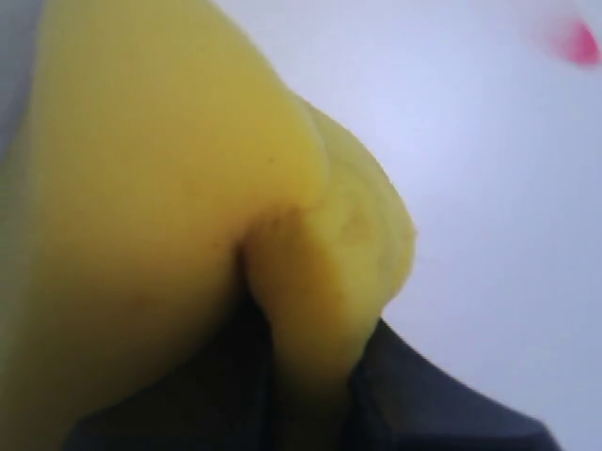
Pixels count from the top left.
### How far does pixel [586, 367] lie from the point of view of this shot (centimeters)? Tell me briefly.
Pixel [586, 367] lies at roughly 20.5 cm from the camera.

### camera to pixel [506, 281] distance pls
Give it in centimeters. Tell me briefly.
Pixel [506, 281] is at a depth of 17.8 cm.

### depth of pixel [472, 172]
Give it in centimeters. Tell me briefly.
Measured from the camera, pixel [472, 172] is 15.9 cm away.

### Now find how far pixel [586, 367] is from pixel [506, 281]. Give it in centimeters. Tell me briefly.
The actual distance between pixel [506, 281] and pixel [586, 367] is close to 6.9 cm.

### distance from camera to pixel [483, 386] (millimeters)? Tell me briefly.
The z-distance from the camera to pixel [483, 386] is 190 mm.

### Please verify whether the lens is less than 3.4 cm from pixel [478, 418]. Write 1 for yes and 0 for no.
0

